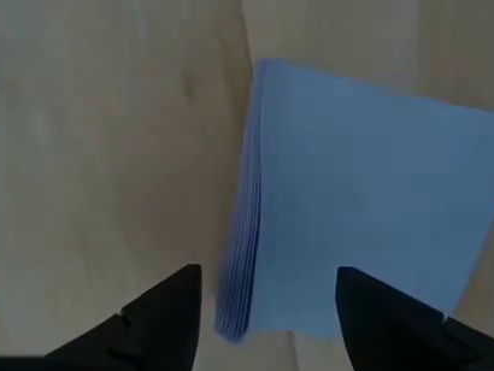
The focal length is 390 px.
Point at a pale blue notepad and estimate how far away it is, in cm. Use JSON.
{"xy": [377, 169], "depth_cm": 11.2}
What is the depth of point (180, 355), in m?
0.08
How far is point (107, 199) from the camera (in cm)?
11.4
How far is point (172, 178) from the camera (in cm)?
11.3
